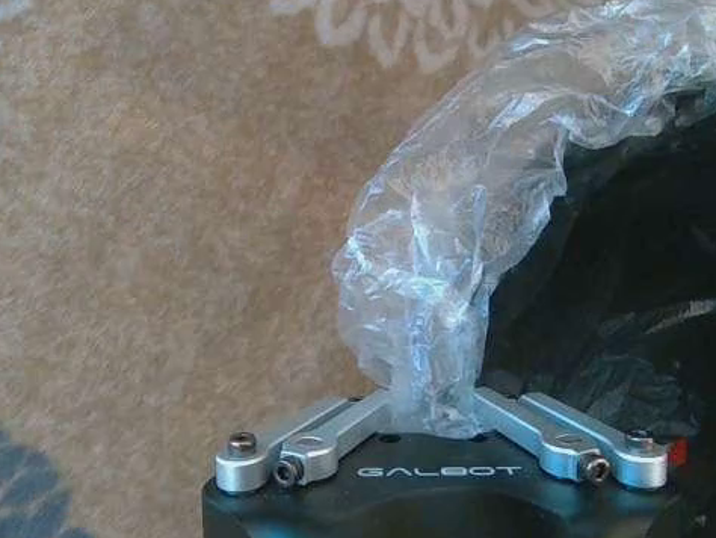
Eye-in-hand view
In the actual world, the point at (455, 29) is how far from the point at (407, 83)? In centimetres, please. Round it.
approx. 7 cm

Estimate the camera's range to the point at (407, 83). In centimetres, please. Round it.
approx. 49 cm

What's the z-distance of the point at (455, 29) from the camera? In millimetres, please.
approx. 514 mm

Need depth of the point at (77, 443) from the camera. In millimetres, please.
approx. 395 mm

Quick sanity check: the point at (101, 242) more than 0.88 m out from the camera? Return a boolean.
false

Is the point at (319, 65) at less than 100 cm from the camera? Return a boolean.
true

